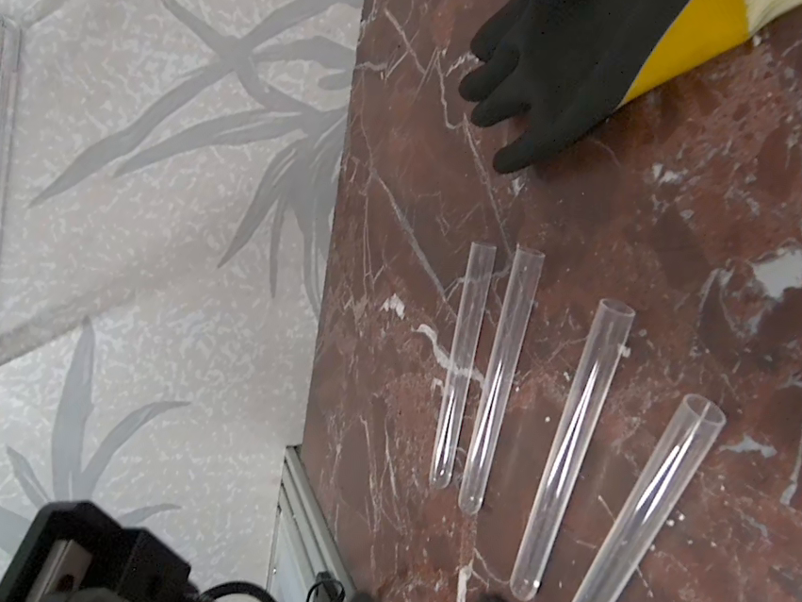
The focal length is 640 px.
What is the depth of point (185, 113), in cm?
69.2
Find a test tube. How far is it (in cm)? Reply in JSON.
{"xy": [615, 314], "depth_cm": 27.7}
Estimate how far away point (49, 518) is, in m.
0.171
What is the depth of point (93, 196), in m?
0.676
